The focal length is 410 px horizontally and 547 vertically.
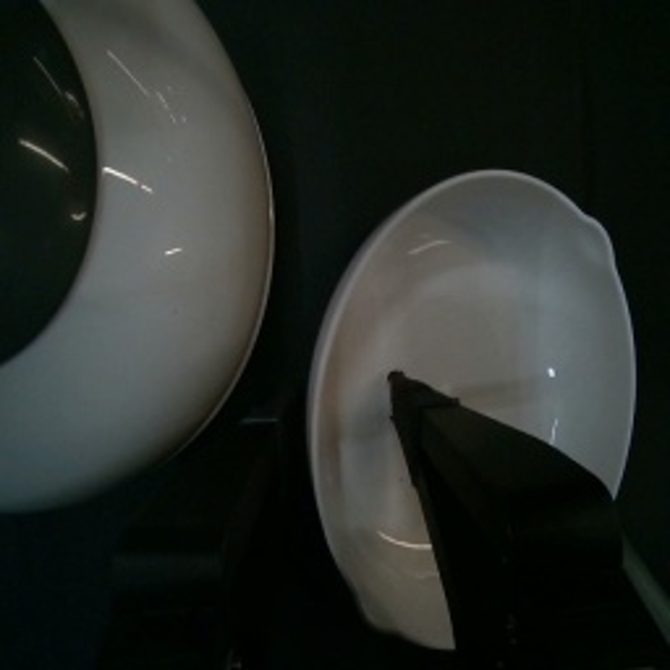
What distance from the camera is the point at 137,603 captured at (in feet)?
0.224

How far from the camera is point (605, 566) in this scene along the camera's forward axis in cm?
7.2

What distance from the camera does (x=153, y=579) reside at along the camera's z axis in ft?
0.225

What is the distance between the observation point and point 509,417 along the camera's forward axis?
0.155 meters

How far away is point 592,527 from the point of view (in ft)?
0.236

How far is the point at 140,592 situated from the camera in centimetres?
6.8

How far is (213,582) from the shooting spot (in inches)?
2.70

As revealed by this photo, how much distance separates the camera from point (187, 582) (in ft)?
0.225

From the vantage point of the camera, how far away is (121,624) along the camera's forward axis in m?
0.068
